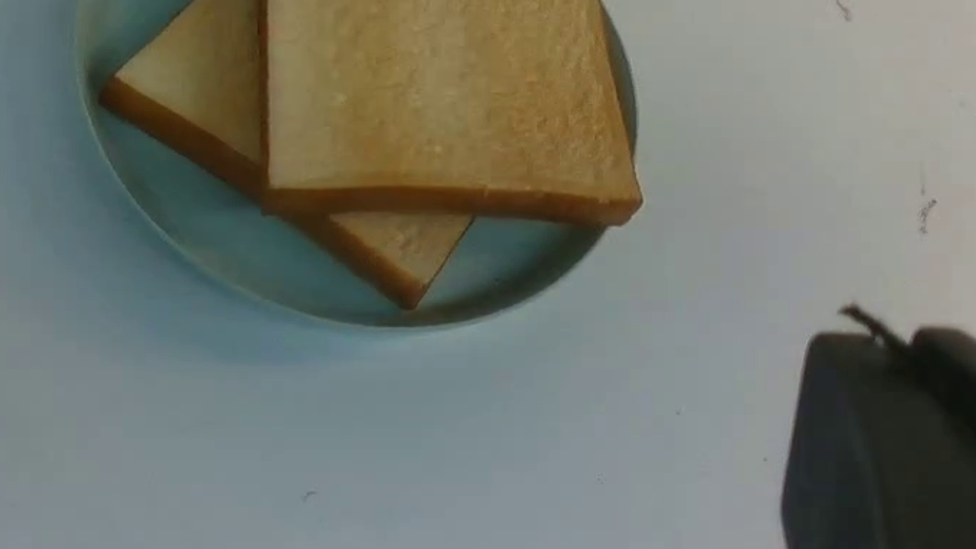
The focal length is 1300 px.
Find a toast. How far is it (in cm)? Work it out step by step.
Pixel: (442, 90)
Edges: (264, 47), (610, 58)
Apparent size = sqrt((610 - 264)^2 + (58 - 47)^2) = 346 px
Real size ≈ 11.5 cm
Distance = focal length * real size / apparent size = 1300 * 11.5 / 346 = 43.2 cm
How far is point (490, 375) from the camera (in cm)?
39.5
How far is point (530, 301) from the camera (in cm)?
41.2
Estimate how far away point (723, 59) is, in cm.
49.0
